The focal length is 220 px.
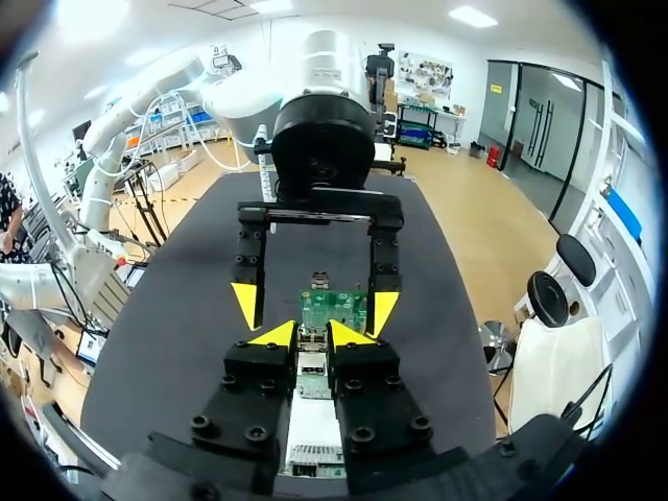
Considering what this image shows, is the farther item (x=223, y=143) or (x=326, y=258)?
(x=223, y=143)

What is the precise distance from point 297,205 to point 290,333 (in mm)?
104

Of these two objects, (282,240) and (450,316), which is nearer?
(450,316)

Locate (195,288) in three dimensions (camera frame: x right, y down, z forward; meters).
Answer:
(-0.232, 0.084, 0.359)

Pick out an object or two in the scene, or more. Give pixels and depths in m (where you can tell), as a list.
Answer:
- module [311,374]
- card [334,307]: 0.199 m

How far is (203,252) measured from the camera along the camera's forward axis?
0.431 m

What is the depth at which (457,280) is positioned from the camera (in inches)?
14.31

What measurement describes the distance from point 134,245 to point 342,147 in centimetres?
231.0

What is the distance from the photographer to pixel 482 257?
4.647 ft

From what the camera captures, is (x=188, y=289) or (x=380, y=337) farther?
(x=188, y=289)

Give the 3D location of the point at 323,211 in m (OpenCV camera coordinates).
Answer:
(0.002, -0.025, 0.172)

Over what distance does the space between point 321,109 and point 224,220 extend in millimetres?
468

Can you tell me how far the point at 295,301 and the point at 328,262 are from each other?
101 mm

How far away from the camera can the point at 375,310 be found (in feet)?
0.499

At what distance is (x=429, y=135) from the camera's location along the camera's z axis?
3123mm

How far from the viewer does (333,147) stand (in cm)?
12.5

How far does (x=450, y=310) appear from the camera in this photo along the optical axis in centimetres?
31.8

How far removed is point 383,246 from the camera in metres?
0.167
